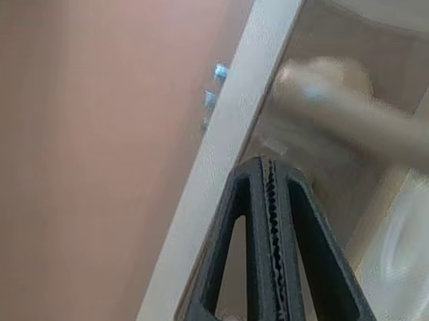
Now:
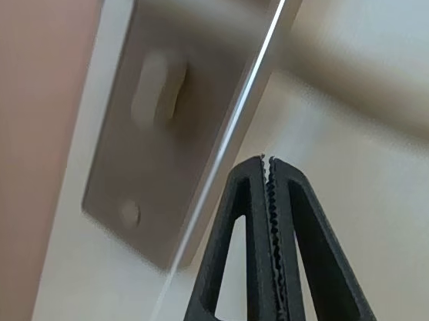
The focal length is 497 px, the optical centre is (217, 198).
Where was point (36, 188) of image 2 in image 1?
[106, 284]
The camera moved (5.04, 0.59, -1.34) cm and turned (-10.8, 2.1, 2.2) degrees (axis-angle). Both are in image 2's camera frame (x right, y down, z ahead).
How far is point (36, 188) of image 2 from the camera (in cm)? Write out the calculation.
In image 1: (106, 284)
Lens distortion: small
With the camera's turn undone = (106, 284) rotated by (10.8, -2.1, -2.2) degrees = (90, 194)
Shift in x = 90 - 36 = 54 px
Pixels from centre = 90 - 217 = -127 px
Depth = (focal length * move right - pixels from centre * move ahead) / shift = (497 * 5.04 - (-127) * (-1.34)) / 54 = (2504.88 - 170.18) / 54 = 2334.7 / 54 = 43.2 cm
